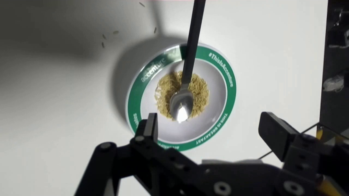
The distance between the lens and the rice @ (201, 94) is 29.3 cm.
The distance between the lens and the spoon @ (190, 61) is 22.3 cm.
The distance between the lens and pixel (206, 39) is 28.3 cm.
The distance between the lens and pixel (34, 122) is 24.6 cm.
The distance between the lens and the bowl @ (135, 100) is 22.9 cm.
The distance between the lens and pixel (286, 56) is 35.3 cm.
